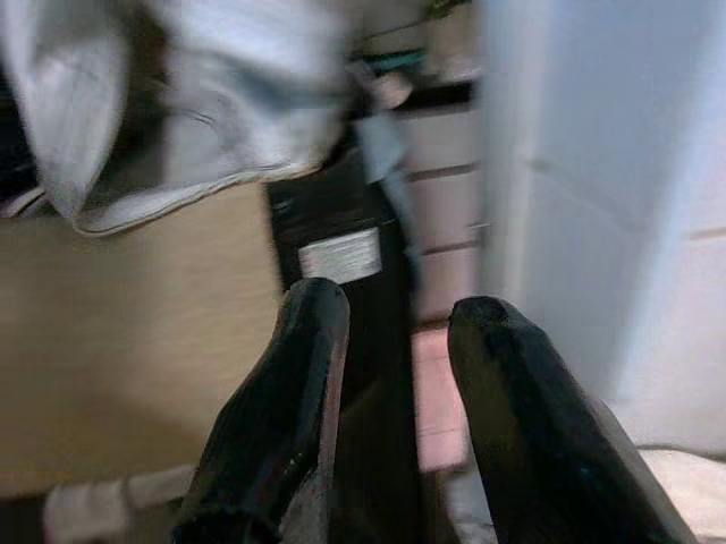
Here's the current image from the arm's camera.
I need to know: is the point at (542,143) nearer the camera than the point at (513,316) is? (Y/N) N.
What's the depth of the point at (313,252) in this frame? 39.6cm.
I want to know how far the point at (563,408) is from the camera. 6.3cm.
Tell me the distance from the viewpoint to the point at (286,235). 38.4cm.
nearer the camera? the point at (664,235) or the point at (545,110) The point at (664,235).
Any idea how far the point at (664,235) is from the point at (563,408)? 18.2cm.
